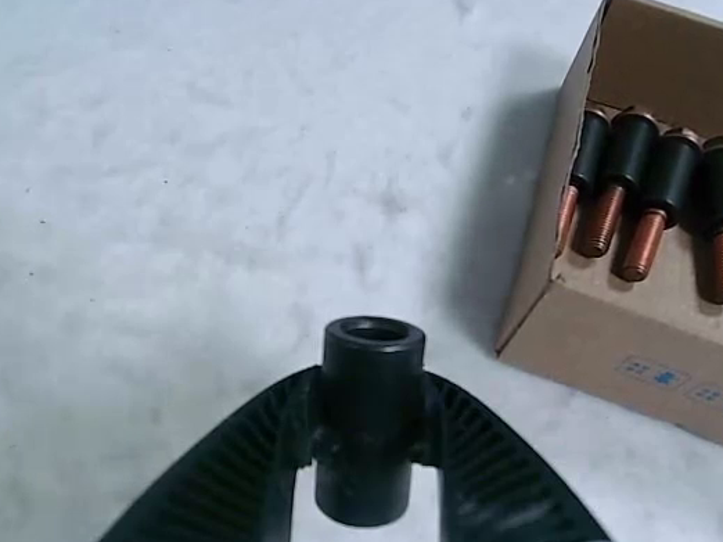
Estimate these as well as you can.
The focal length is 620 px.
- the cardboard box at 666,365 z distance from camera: 0.176 meters
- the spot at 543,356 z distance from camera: 0.196 meters
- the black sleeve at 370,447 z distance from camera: 0.123 meters
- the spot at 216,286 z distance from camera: 0.216 meters
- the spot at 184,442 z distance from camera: 0.187 meters
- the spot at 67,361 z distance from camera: 0.198 meters
